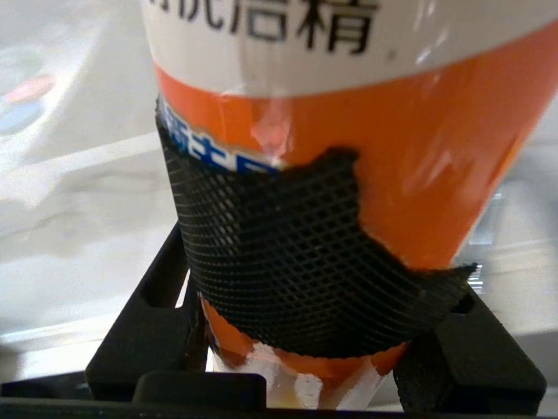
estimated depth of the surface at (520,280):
55.9 centimeters
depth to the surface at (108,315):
58.7 centimeters
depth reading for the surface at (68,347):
62.5 centimeters
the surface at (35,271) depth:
51.0 centimeters
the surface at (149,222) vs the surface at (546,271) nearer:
the surface at (149,222)
